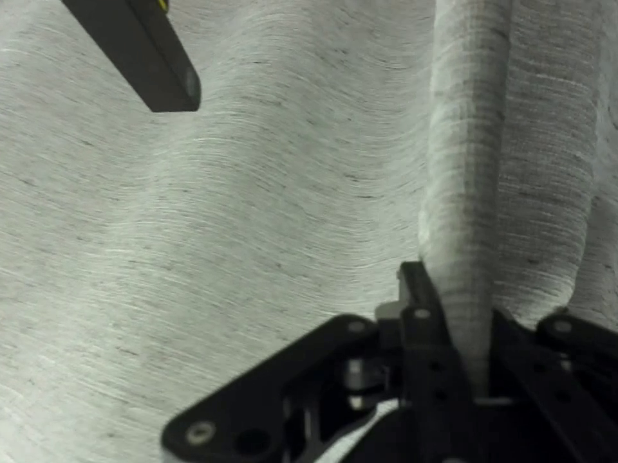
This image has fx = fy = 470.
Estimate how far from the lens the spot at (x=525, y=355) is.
Roughly 3.9 in

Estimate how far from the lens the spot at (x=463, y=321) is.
Roughly 4.9 in

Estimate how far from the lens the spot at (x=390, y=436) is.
Roughly 3.4 in

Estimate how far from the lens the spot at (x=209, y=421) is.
Roughly 3.6 in

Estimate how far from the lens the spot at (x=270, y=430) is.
Roughly 3.5 in

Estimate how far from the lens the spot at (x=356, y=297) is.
Roughly 15.7 in

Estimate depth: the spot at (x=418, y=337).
Roughly 4.5 in

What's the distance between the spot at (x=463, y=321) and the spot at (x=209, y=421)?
Roughly 2.8 in

